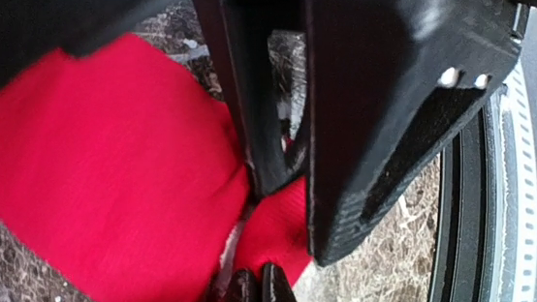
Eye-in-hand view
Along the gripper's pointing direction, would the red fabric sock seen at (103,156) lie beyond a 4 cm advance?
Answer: no
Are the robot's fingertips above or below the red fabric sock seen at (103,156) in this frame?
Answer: below
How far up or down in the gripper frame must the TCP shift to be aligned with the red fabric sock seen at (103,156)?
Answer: up: 3.2 cm
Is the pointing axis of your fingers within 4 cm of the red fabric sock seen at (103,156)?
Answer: no
